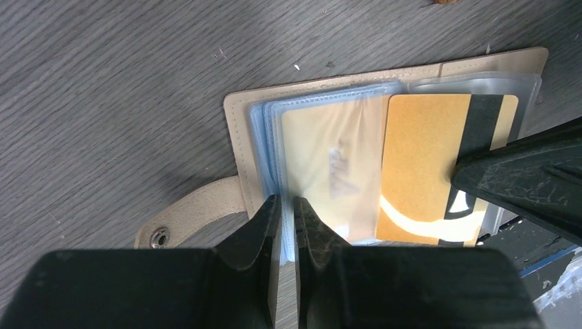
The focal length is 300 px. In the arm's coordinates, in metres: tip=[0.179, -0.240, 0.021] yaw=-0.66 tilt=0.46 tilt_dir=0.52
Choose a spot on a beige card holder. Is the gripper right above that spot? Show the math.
Beige card holder: pixel (231, 195)
Going straight down, the gripper lands at: (281, 191)
Gap right in the image ≈ -0.026 m
Gap up in the image ≈ 0.003 m
Image right, in the arm's axes = (cos(yaw), sin(yaw)) = (cos(-0.66), sin(-0.66)) = (0.790, -0.613)
Image up, in the arm's axes = (-sin(yaw), cos(yaw)) = (0.613, 0.790)
Move = gap right * image right + gap up * image up = -0.026 * (0.790, -0.613) + 0.003 * (0.613, 0.790) = (-0.019, 0.018) m
Target = tip + move = (0.179, -0.240) + (-0.019, 0.018) = (0.160, -0.222) m
Length of the move = sqrt((-0.019)^2 + 0.018^2) = 0.026 m
Lined up (within 0.02 m)? 0.026 >= 0.02, so no
